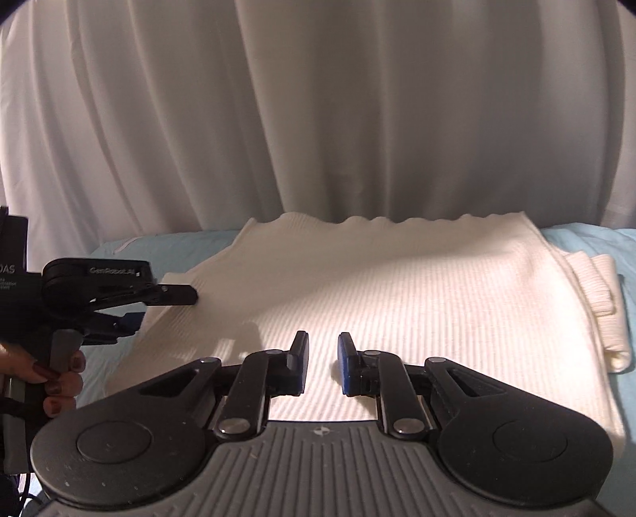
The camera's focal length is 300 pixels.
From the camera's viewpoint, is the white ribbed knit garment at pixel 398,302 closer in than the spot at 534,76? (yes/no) yes
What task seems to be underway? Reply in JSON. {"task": "folding or laying out a garment"}
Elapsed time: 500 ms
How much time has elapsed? The elapsed time is 500 ms.
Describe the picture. A black gripper faces a cream ribbed knit garment laid on a light blue cover, with a second hand-held gripper at the left and a pale curtain behind.
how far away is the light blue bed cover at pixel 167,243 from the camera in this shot approximately 43.0 centimeters
